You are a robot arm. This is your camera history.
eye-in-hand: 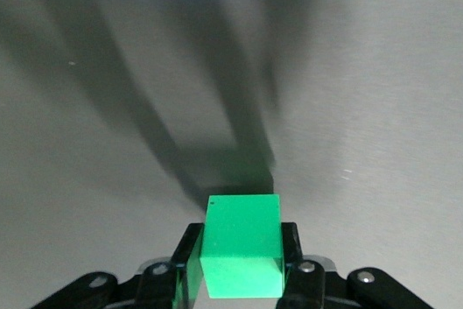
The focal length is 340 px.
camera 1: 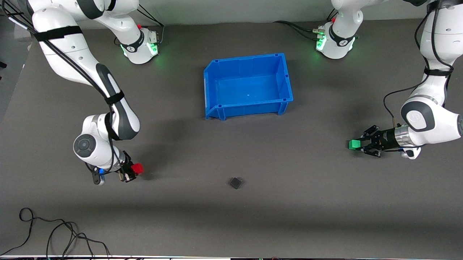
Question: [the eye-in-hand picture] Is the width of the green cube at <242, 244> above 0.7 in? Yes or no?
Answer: yes

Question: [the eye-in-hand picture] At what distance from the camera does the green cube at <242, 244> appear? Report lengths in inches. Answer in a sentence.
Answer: The camera sees the green cube at <242, 244> at a depth of 5.7 in.

